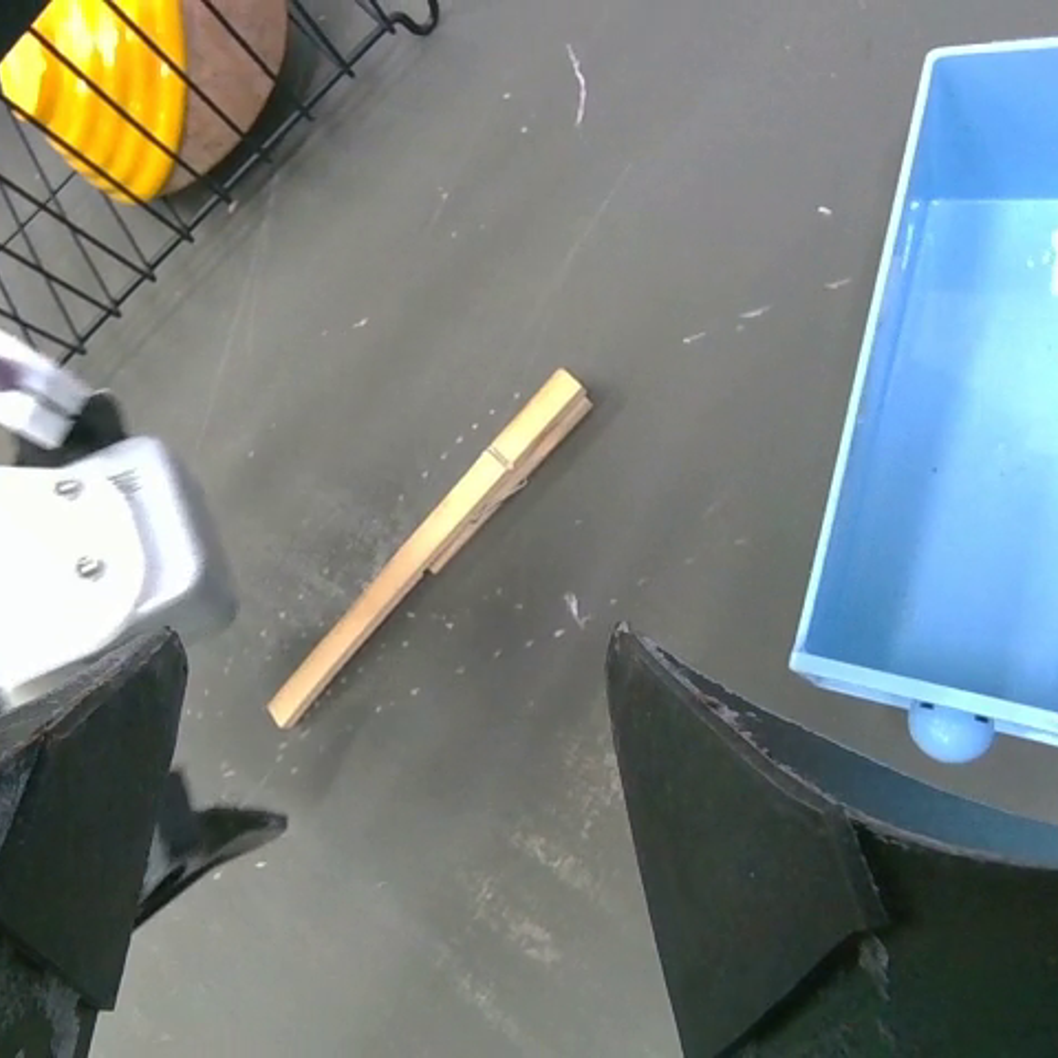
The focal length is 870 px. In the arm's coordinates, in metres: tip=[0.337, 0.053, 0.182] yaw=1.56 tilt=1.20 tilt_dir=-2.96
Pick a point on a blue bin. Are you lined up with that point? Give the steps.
Blue bin: pixel (962, 607)
Spot straight below the gripper: (617, 719)
Error right in the picture ≈ 0.106 m
Error up in the picture ≈ 0.029 m
Picture right, in the arm's axes = (cos(yaw), sin(yaw)) = (cos(1.56), sin(1.56)) = (0.011, 1.000)
Picture up, in the arm's axes = (-sin(yaw), cos(yaw)) = (-1.000, 0.011)
Move = error right × picture right + error up × picture up = 0.106 × (0.011, 1.000) + 0.029 × (-1.000, 0.011) = (-0.028, 0.106) m
New position = tip + move = (0.337, 0.053) + (-0.028, 0.106) = (0.309, 0.159) m
Distance to move = √((-0.028)² + 0.106²) = 0.110 m
Lined up (within 0.02 m)? 0.110 ≥ 0.02, so no
